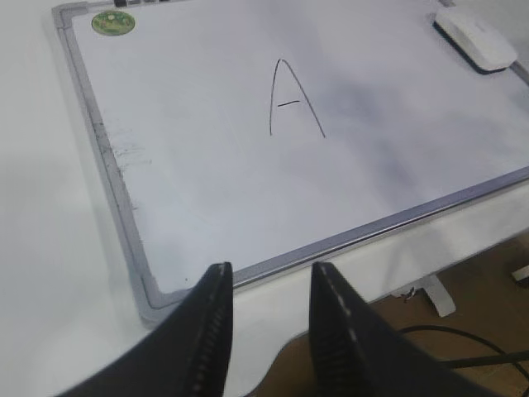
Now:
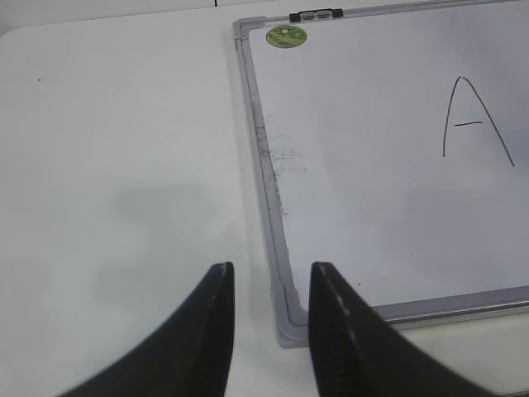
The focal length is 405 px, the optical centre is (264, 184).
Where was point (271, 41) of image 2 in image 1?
[97, 29]
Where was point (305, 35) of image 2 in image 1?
[133, 21]
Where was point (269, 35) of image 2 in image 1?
[95, 22]
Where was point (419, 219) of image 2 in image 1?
[254, 193]
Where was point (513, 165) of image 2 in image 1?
[324, 137]
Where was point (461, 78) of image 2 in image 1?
[281, 60]
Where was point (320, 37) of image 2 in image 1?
[148, 23]
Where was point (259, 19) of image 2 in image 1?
[80, 5]
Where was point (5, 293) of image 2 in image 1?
out of view
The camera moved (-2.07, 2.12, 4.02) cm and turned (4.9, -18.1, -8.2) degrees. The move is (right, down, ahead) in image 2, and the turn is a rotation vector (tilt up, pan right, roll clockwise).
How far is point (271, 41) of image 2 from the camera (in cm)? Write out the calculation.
In image 1: (97, 29)
Lens distortion: small
With the camera's turn undone = (97, 29) rotated by (-4.9, 18.1, 8.2) degrees = (254, 65)
Parallax in y = 65 - 41 = 24 px
Pixels from centre = 65 - 184 = -119 px
Depth = (focal length × move down - pixels from centre × move ahead) / parallax = (405 × 2.12 - (-119) × 4.02) / 24 = (858.6 - (-478.38)) / 24 = 1336.98 / 24 = 55.7 cm
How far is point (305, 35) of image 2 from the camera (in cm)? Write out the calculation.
In image 1: (133, 21)
Lens distortion: small
With the camera's turn undone = (133, 21) rotated by (-4.9, 18.1, 8.2) degrees = (287, 59)
Parallax in y = 59 - 35 = 24 px
Pixels from centre = 59 - 184 = -125 px
Depth = (focal length × move down - pixels from centre × move ahead) / parallax = (405 × 2.12 - (-125) × 4.02) / 24 = (858.6 - (-502.5)) / 24 = 1361.1 / 24 = 56.7 cm
